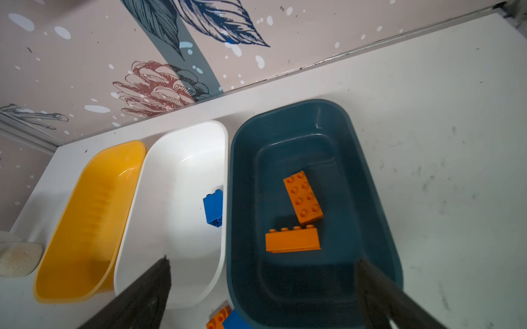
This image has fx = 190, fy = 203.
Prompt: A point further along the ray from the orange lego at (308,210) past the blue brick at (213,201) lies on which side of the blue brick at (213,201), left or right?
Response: left

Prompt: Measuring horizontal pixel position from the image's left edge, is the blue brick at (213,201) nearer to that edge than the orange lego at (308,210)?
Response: yes

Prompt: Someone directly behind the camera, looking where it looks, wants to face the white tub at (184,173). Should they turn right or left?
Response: left

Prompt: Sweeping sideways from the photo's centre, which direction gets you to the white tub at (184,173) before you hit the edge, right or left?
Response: left

